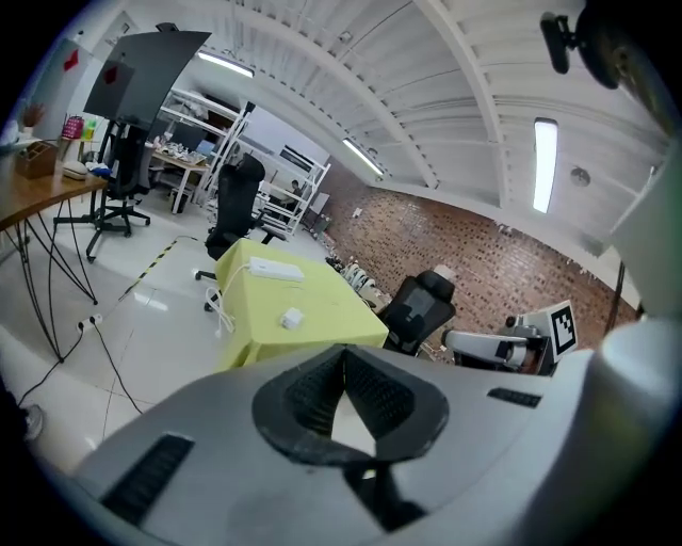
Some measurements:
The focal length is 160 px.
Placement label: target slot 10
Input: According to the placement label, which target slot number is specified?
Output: The specified target slot is number 10.
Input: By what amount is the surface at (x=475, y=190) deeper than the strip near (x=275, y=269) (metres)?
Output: approx. 1.63 metres
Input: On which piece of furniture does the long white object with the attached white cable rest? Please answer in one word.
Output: Table
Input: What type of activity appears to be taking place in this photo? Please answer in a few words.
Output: Robotic object manipulation
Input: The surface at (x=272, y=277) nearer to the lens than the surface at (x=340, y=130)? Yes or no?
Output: yes
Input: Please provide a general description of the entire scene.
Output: The photo shows an indoor workspace with a white ceiling, bright linear lights, a brick-patterned wall and a glossy light floor. Black office chairs, a wooden desk at the left, white shelving and a yellow-covered surface are visible. A grey gripper with black fingers occupies the foreground.
